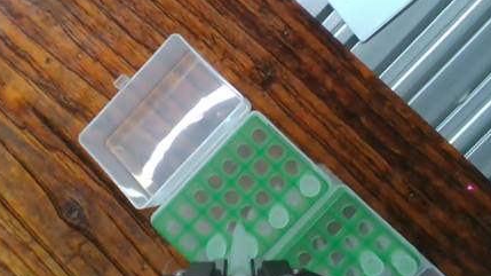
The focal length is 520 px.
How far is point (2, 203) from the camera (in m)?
0.55
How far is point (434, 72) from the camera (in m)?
0.52
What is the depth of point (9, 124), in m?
0.54
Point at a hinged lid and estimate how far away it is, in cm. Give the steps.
Position in the image: (174, 111)
Endpoints: (121, 86), (200, 161)
Size in the image = √((200 − 121)² + (161 − 86)²) = 109 px
Actual size ≈ 9.4 cm
Distance from the camera = focal length × actual size / size in the image = 520 × 9.4 / 109 = 44.8 cm
